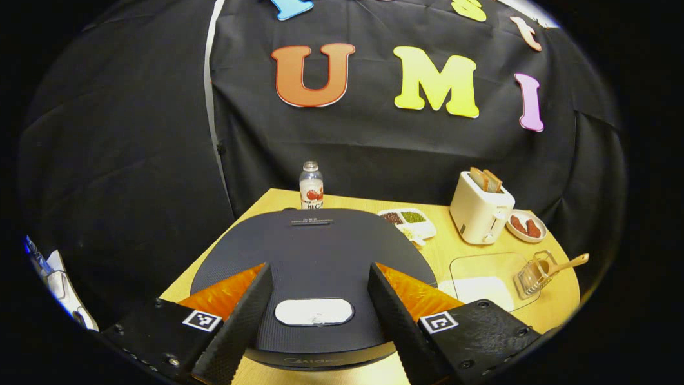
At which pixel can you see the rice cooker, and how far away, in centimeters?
[312, 273], 16.0 centimeters

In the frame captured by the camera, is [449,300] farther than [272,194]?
No

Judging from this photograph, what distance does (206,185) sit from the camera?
747 mm

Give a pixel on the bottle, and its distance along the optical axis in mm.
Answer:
(311, 186), 521 mm

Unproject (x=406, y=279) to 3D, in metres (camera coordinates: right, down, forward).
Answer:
(0.044, 0.066, 0.122)

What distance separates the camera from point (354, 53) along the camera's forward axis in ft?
1.84

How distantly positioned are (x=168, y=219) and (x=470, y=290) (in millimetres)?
978

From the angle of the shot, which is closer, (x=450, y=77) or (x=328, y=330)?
(x=328, y=330)

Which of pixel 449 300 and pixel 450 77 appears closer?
pixel 449 300

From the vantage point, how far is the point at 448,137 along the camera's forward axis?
0.65 metres

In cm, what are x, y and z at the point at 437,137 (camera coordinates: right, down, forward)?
(34.5, -21.8, 65.9)

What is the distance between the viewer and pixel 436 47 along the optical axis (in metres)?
0.50

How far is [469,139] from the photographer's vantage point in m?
0.63

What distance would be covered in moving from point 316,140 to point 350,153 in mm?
134

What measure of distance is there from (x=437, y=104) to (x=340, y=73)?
1.173ft

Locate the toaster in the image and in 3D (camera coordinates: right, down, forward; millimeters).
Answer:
(479, 209), at (340, 51, 423)

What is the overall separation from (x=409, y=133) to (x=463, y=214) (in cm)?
36.0

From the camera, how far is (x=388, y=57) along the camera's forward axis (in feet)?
1.82

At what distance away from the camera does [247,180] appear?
832 mm

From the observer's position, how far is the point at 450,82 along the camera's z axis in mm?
557
